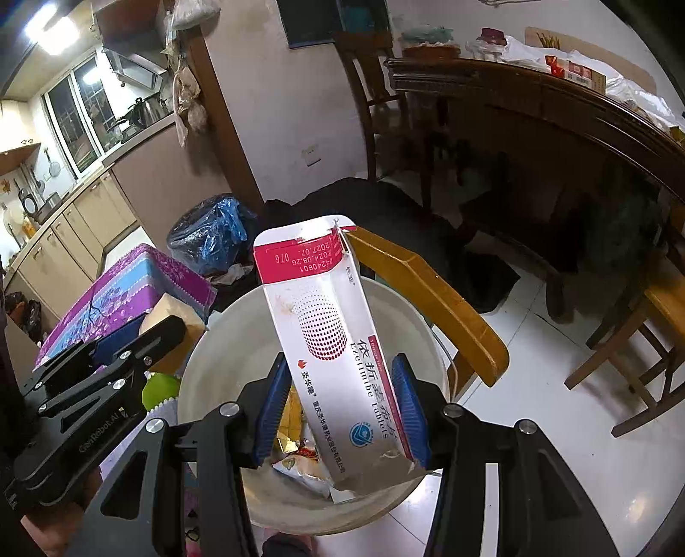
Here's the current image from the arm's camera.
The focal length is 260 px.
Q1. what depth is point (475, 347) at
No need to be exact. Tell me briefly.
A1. Close to 20 cm.

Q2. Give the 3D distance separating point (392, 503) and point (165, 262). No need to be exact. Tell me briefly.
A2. 68 cm

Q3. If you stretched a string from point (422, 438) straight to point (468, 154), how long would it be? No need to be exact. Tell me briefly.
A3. Somewhere around 152 cm.

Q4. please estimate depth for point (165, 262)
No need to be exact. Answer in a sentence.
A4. It's 56 cm away.

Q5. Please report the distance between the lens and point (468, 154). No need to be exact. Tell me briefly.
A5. Looks like 118 cm.

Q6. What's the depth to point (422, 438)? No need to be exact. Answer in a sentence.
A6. I'd say 7 cm.

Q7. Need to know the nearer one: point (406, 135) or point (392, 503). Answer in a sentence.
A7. The nearer one is point (392, 503).

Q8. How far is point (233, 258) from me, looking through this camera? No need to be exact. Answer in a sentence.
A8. I'd estimate 104 cm.

